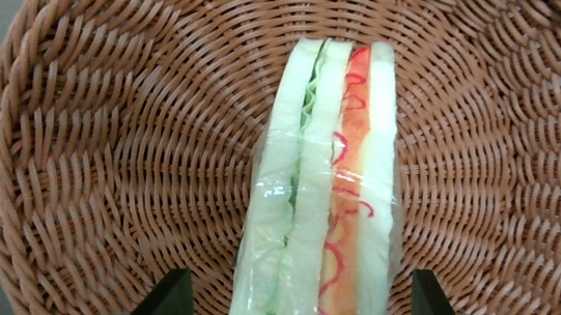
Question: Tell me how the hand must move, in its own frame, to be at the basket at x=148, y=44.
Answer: left by 8.1 cm, up by 9.8 cm, forward by 5.6 cm

